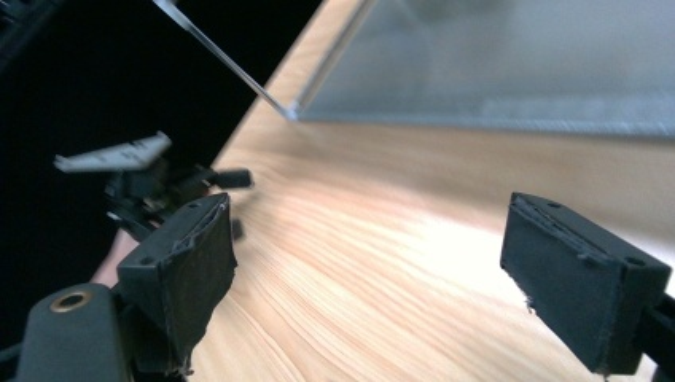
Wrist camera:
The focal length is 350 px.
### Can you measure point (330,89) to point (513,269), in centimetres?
I'd say 37.5 cm.

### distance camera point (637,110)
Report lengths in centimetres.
It's about 18.6 cm away.

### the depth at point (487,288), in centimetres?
19.2 cm, roughly.

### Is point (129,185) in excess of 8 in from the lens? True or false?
true

